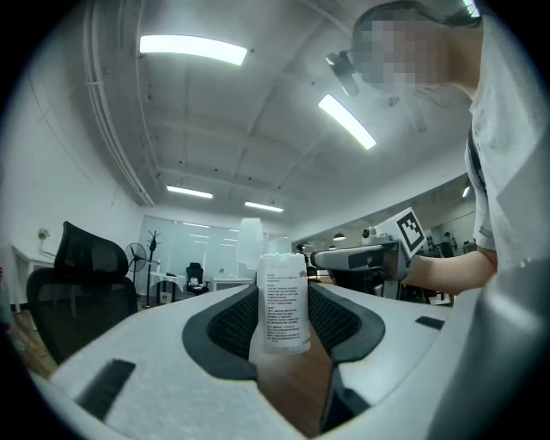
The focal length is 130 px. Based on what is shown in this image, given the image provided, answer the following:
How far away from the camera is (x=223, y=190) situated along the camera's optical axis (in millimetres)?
4166

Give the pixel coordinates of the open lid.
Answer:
(251,241)

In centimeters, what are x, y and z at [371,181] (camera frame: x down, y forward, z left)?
(-93.7, 271.8, -225.5)

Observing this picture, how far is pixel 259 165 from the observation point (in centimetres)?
342.1

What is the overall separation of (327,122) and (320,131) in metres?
0.256

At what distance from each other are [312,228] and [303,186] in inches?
58.20

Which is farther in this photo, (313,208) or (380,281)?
(313,208)

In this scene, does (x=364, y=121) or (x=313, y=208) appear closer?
(x=364, y=121)

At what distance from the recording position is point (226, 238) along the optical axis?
160.49 inches

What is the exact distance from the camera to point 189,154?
9.074 feet

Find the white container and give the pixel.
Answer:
[284,301]

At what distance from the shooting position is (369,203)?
275.1 cm

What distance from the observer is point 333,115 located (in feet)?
4.305

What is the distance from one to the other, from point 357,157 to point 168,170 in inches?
206.36

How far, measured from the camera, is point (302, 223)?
15.999 feet

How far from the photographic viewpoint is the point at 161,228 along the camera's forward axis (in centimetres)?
311.5

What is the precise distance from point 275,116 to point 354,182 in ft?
8.312

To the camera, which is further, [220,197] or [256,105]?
[220,197]

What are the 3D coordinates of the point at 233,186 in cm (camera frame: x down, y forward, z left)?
(-110.9, 402.6, 149.8)
